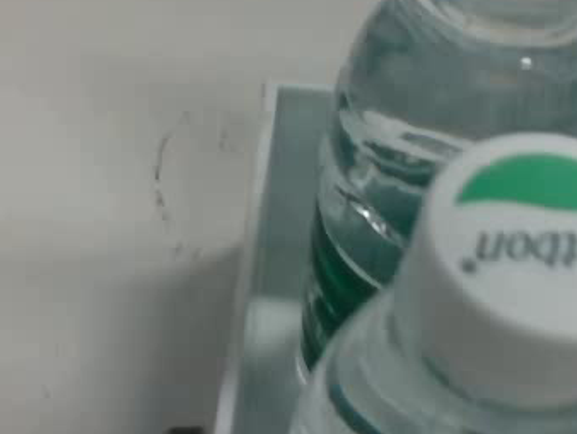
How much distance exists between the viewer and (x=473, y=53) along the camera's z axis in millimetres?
195

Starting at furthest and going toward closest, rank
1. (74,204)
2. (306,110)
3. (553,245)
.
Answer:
(74,204) → (306,110) → (553,245)

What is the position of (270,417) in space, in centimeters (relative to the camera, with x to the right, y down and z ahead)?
(-0.5, 6.2, 31.6)

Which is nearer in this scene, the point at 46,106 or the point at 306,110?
the point at 306,110

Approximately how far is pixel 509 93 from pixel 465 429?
79mm

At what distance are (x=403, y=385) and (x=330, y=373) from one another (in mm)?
21

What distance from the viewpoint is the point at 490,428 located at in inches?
5.53

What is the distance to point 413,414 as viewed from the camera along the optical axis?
14.5 centimetres

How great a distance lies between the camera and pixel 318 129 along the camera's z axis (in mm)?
304

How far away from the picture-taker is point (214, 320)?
33.9 centimetres

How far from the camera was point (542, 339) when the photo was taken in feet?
0.401

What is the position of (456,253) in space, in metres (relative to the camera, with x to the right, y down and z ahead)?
(0.021, 0.005, 0.127)

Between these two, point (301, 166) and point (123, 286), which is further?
point (123, 286)

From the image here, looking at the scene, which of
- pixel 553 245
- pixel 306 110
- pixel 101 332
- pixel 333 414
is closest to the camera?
pixel 553 245

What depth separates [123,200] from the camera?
36.8 centimetres

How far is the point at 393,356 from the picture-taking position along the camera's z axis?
147 millimetres

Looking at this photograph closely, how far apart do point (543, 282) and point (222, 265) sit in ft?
0.770

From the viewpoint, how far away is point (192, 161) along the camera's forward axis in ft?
1.248

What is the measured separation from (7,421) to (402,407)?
7.85 inches

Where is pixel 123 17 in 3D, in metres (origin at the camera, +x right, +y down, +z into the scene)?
(-0.067, -0.081, 0.425)

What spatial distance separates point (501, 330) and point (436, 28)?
0.088 metres

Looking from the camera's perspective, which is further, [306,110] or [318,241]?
[306,110]
